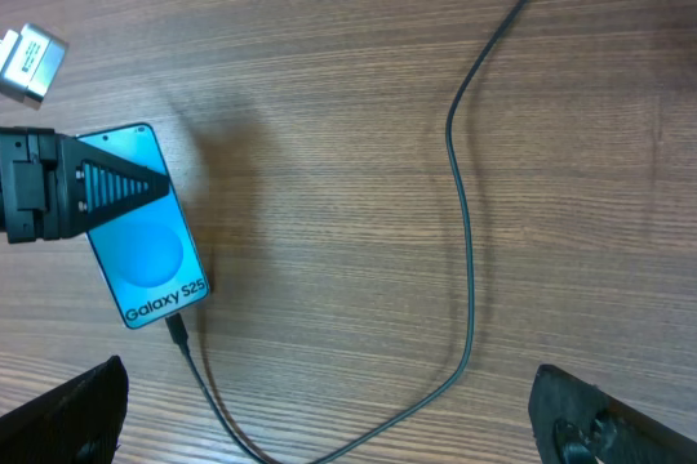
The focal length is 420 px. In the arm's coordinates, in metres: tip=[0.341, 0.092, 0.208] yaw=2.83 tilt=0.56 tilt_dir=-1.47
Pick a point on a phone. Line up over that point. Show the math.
Phone: pixel (142, 242)
Spot straight below the gripper: (404, 302)
Error right in the image ≈ -0.185 m
Error up in the image ≈ 0.043 m
Image right, in the arm's axes = (cos(yaw), sin(yaw)) = (cos(2.83), sin(2.83)) = (-0.952, 0.307)
Image up, in the arm's axes = (-sin(yaw), cos(yaw)) = (-0.307, -0.952)
Move = error right × image right + error up × image up = -0.185 × (-0.952, 0.307) + 0.043 × (-0.307, -0.952) = (0.163, -0.098) m
New position = tip + move = (0.341, 0.092) + (0.163, -0.098) = (0.504, -0.006) m
Distance to move = √(0.163² + (-0.098)²) = 0.190 m
Lined up already (within 0.02 m)? 0.190 ≥ 0.02, so no
